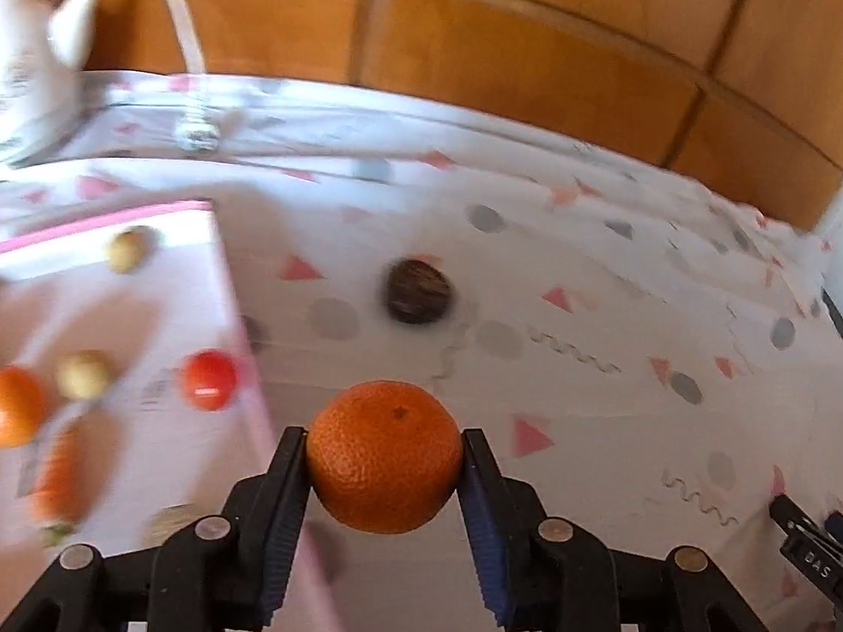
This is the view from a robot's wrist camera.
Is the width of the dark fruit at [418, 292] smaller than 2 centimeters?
no
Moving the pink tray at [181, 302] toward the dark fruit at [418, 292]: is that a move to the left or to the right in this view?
right
